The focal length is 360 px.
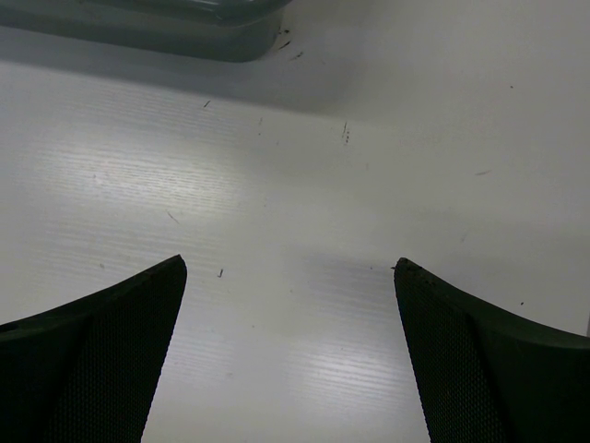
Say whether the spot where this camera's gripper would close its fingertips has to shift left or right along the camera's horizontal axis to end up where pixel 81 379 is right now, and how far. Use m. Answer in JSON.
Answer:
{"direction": "left", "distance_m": 0.045}

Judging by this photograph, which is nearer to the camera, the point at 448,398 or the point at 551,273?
the point at 448,398

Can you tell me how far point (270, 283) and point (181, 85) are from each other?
7.12 inches

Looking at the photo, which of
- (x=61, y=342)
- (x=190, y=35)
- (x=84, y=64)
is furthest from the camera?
(x=84, y=64)

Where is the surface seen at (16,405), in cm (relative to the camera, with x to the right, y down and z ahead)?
(-5.1, 3.3, 6.4)

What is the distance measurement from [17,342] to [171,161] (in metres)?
0.252

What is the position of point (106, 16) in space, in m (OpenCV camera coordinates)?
(-0.125, -0.129, 0.227)

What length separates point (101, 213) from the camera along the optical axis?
300mm

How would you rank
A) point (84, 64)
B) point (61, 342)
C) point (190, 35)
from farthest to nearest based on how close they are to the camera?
point (84, 64) > point (190, 35) > point (61, 342)

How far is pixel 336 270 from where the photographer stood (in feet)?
1.000

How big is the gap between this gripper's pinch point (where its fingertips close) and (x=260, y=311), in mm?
169

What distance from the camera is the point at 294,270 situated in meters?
0.304

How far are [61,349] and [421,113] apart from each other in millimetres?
296

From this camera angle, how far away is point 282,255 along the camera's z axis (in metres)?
0.304

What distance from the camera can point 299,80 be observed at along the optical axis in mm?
300

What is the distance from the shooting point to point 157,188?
30.0cm

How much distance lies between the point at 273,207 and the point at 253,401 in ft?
0.544

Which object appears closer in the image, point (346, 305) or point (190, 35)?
point (190, 35)

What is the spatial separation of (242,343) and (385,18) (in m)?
0.297

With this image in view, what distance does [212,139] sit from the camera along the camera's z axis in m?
0.300

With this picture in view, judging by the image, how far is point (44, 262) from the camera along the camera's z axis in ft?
0.985

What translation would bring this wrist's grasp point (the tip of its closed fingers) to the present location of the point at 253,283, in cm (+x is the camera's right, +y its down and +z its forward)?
(-3.6, 3.5, 15.5)

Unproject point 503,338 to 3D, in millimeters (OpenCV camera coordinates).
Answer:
(39, 23, 69)

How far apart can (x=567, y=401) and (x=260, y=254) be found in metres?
0.259

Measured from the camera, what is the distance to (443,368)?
97 millimetres

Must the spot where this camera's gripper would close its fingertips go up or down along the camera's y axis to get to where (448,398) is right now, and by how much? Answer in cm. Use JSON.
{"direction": "down", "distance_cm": 2.8}

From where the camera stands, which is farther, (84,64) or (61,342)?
(84,64)
